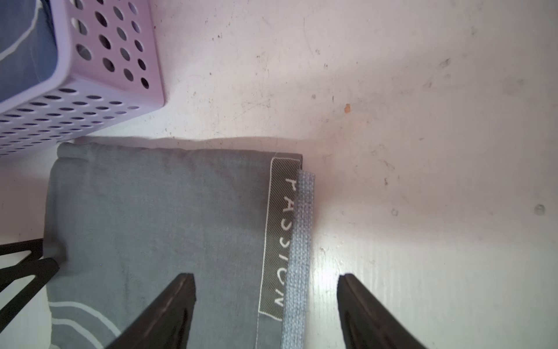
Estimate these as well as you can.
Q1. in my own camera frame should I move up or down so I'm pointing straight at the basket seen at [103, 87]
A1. up

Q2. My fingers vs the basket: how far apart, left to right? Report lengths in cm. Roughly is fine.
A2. left by 11

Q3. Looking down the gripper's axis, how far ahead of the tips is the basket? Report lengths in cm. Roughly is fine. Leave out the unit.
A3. 8

